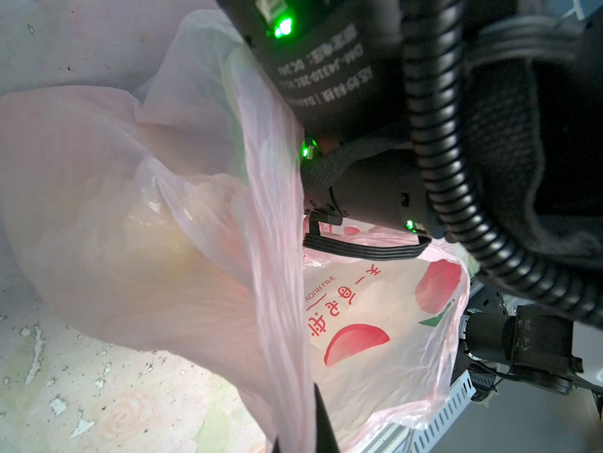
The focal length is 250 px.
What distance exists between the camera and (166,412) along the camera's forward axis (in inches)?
8.84

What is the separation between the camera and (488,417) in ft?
1.26

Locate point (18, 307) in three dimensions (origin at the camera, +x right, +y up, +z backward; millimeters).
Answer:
(-220, -58, -196)

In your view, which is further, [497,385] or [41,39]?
[497,385]

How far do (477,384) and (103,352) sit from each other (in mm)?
492

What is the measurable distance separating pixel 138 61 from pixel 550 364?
0.52 meters

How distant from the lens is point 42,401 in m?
0.19

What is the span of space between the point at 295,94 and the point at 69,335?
0.26m

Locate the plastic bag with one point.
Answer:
(126, 235)

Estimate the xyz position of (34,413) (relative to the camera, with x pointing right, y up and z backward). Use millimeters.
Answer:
(-207, -135, -191)

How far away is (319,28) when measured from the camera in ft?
0.21

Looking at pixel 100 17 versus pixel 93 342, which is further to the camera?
pixel 100 17

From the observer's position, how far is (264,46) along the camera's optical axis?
0.07 metres

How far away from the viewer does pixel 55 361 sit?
200 millimetres

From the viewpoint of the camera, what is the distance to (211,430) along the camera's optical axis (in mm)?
236

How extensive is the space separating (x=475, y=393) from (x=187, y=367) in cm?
42.2

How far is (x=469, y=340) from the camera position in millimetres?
358

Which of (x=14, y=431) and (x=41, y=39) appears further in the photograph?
(x=41, y=39)
